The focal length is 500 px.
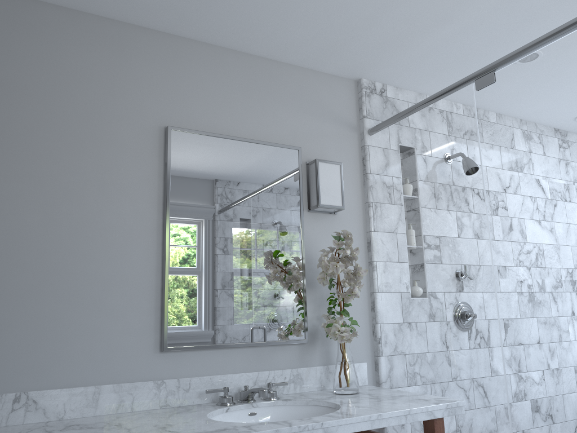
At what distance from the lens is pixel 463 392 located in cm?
454

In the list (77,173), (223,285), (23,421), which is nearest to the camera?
(23,421)

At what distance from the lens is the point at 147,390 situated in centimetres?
199

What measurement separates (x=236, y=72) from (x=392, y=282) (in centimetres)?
368

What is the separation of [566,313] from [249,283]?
3.93m

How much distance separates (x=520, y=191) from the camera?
5676 millimetres

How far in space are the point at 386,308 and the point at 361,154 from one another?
3.04 m

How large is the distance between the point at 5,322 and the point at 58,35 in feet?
3.88

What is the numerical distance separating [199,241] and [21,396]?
34.7 inches

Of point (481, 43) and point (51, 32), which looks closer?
point (51, 32)

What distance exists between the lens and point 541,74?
575 cm

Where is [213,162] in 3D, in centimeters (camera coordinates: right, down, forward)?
(-35, -25, 231)

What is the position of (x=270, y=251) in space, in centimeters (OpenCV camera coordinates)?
(-9, 17, 237)

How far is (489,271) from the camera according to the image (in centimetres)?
517

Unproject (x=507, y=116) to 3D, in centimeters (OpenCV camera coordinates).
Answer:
(274, -125, 625)

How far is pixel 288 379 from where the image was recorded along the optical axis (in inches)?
90.4

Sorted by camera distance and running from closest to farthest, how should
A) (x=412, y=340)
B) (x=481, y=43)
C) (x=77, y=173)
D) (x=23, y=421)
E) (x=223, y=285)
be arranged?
(x=23, y=421) < (x=77, y=173) < (x=223, y=285) < (x=481, y=43) < (x=412, y=340)

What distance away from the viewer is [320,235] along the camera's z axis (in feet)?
8.40

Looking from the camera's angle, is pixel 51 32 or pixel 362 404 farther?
pixel 51 32

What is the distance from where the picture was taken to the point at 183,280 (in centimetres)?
214

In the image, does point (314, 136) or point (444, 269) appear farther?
point (444, 269)

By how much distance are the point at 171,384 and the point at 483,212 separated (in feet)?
14.8

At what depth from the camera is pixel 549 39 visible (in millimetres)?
1874
